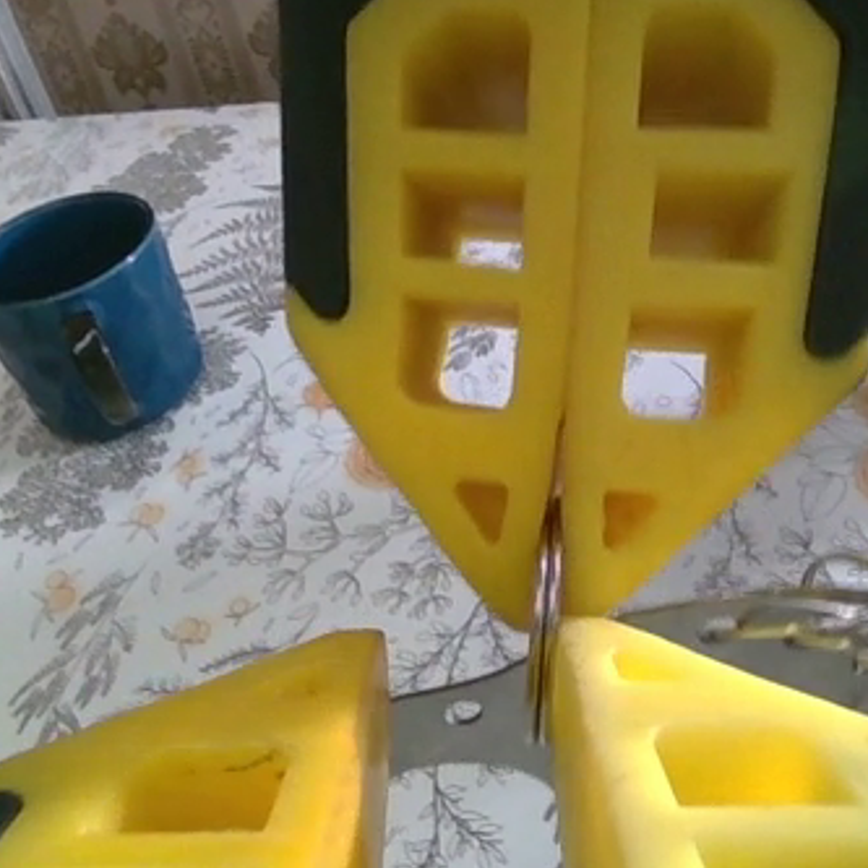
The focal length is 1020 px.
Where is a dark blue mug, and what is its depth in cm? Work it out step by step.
Pixel: (108, 363)
Opposite edges: (2, 360), (174, 274)
Apparent size = sqrt((174 - 2)^2 + (360 - 274)^2) = 192 px
Real size ≈ 8.2 cm
Depth = focal length * real size / apparent size = 1020 * 8.2 / 192 = 43.6 cm
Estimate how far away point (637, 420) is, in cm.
8.7
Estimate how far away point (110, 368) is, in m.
0.41
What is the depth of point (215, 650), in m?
0.36
